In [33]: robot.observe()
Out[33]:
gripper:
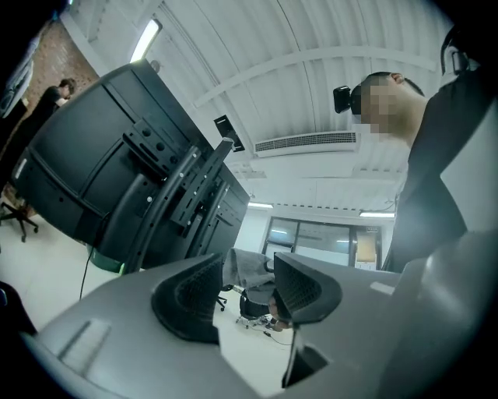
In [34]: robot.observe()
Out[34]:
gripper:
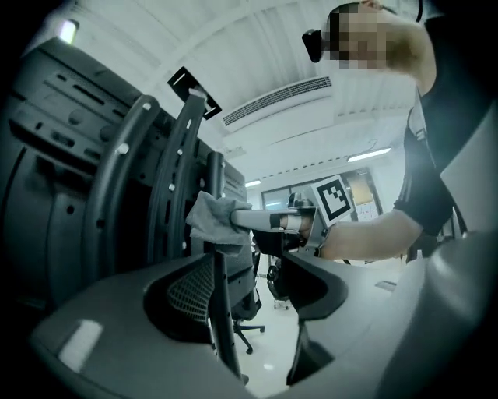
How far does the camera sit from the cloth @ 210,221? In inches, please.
7.3
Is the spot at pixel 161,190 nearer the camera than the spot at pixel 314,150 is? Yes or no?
yes
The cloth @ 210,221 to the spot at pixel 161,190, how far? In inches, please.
4.5
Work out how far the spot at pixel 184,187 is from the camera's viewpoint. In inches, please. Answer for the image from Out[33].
17.0
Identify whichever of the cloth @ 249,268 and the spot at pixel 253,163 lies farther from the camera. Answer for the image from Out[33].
spot at pixel 253,163
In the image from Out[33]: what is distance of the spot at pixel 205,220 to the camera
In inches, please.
18.9
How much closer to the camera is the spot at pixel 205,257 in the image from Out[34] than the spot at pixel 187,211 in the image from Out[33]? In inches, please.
14.0
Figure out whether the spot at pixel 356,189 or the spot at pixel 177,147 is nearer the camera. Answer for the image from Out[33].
spot at pixel 177,147
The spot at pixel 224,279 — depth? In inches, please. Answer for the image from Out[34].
8.8
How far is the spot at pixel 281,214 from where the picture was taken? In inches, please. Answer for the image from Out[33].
155.2
